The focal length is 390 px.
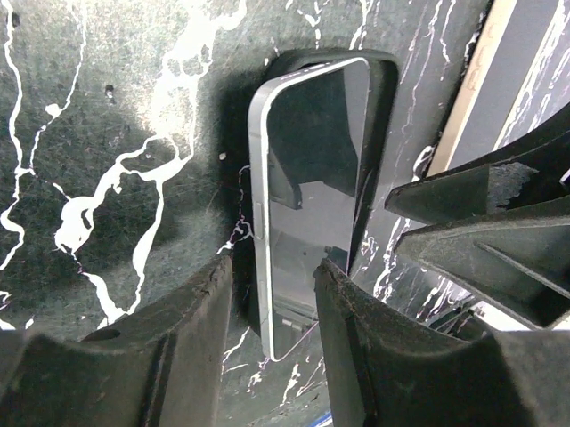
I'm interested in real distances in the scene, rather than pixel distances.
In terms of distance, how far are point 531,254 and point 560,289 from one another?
2.0 cm

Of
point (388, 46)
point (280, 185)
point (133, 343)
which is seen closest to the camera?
point (133, 343)

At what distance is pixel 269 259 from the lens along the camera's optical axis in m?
0.164

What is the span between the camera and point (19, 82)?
0.319 ft

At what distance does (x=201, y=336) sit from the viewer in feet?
0.295

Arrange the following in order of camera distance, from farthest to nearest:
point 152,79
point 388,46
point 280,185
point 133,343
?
1. point 388,46
2. point 280,185
3. point 152,79
4. point 133,343

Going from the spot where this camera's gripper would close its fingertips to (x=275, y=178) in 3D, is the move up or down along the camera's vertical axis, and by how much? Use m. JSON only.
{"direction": "up", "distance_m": 0.033}

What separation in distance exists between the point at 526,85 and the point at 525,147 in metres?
0.165

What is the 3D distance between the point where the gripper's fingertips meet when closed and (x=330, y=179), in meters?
0.053

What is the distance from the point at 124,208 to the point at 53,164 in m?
0.028

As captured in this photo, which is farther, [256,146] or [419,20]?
[419,20]

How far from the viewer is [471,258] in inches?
7.19

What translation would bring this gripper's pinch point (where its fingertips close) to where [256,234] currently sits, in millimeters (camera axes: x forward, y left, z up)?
(6, 6, 11)

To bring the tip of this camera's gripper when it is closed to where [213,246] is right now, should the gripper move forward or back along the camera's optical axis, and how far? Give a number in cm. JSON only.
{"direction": "forward", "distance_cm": 2.2}

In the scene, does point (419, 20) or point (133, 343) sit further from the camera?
point (419, 20)

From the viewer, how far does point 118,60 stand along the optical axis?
0.110 m

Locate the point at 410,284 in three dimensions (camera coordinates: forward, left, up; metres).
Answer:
(0.364, -0.118, -0.067)

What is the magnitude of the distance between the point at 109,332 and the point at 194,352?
0.018m

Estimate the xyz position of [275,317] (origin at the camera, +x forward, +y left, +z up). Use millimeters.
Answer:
(190, 5, -51)

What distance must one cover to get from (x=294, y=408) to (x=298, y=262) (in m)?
0.194

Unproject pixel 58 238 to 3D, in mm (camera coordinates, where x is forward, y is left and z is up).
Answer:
(123, 74, -8)

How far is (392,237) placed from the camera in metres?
0.288

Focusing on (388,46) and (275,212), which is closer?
(275,212)

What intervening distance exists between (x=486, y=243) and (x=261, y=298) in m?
0.107

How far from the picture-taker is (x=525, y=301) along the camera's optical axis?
189 mm

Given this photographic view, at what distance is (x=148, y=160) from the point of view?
0.431 feet

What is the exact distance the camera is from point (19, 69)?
9.6 centimetres
